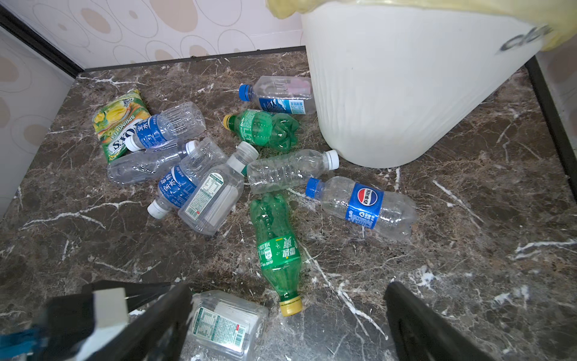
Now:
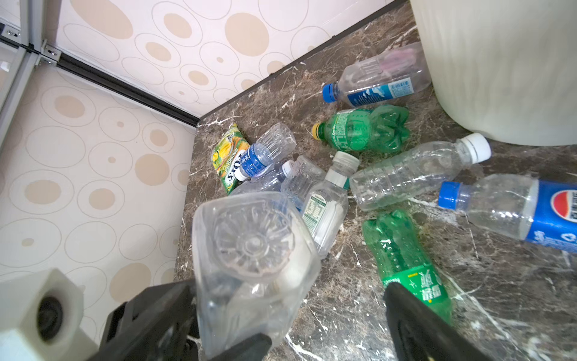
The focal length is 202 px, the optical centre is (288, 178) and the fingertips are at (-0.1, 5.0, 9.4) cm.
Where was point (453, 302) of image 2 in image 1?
[304, 265]
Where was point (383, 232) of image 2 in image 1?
[265, 209]
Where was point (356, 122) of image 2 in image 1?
[261, 120]
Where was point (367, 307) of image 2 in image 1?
[243, 276]
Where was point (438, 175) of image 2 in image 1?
[308, 172]
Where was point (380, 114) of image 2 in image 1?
[278, 118]
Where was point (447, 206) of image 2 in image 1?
[310, 195]
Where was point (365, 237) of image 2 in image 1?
[251, 214]
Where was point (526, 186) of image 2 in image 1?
[350, 185]
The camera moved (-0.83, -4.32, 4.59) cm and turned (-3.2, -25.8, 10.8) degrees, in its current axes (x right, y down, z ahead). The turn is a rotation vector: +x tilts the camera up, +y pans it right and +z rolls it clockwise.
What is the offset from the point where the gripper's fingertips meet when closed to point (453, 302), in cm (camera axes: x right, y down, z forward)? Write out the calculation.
Same point in image 1: (304, 265)
Lens distortion: small
Corrected for the turn = (304, 265) rotated by (3.2, 25.8, -10.8) degrees = (423, 251)
Shift in y = 251 - 302 = -51 px
Pixels from centre = 251 - 178 = 73 px
Depth = (focal length · move down - pixels from centre · move ahead) / shift = (202 · (-4.32) - 73 · 4.59) / (-51) = (-872.64 - 335.07) / (-51) = -1207.71 / (-51) = 23.7 cm
Right of the camera ≈ 19.5 cm
Down from the camera ≈ 13.7 cm
Offset = (right, down, depth) - fingertips = (19.5, 13.7, 23.7) - (-0.1, 5.0, 9.4) = (19.6, 8.7, 14.3) cm
Would closing now pinch that exact spot? no
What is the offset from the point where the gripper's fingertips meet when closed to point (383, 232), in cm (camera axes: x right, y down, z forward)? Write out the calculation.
Same point in image 1: (265, 209)
Lens distortion: small
Corrected for the turn = (265, 209) rotated by (3.2, 25.8, -10.8) degrees = (364, 194)
Shift in y = 194 - 232 = -38 px
Pixels from centre = 194 - 178 = 16 px
Depth = (focal length · move down - pixels from centre · move ahead) / shift = (202 · (-4.32) - 16 · 4.59) / (-38) = (-872.64 - 73.44) / (-38) = -946.08 / (-38) = 24.9 cm
Right of the camera ≈ 11.7 cm
Down from the camera ≈ 6.2 cm
Offset = (right, down, depth) - fingertips = (11.7, 6.2, 24.9) - (-0.1, 5.0, 9.4) = (11.8, 1.2, 15.5) cm
Would closing now pinch that exact spot? no
